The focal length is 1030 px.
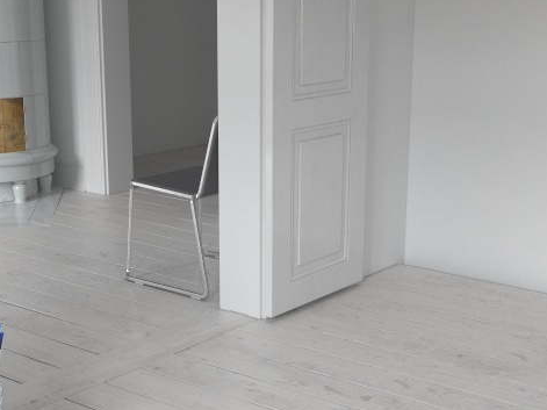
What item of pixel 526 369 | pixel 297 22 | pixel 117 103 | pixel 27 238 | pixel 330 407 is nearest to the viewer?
pixel 330 407

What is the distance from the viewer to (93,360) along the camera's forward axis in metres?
3.75

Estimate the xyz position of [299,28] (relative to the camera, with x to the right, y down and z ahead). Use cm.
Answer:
(10, -68, 403)

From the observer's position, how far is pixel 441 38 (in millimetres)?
4732

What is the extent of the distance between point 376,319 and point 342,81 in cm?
100

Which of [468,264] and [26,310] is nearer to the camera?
[26,310]

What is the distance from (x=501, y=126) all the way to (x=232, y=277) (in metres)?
1.41

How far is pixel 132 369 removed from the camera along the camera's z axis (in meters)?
3.67

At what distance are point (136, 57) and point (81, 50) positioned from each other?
1288mm

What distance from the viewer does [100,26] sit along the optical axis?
247 inches

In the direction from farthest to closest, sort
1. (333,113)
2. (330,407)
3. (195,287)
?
(195,287) > (333,113) > (330,407)

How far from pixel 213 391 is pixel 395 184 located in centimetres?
178

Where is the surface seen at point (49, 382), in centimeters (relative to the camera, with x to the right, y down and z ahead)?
(-76, 61, 354)

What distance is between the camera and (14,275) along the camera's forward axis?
4.79 metres

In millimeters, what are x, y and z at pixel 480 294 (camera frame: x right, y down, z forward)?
(920, 398, 4531)

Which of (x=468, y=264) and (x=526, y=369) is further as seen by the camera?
(x=468, y=264)

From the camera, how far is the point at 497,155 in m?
4.65

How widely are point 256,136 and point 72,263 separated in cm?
141

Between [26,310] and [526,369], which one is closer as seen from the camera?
[526,369]

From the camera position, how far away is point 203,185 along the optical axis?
4.40 metres

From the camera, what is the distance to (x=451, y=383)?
139 inches

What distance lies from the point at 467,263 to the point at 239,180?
4.34 feet

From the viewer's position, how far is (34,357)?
379 cm
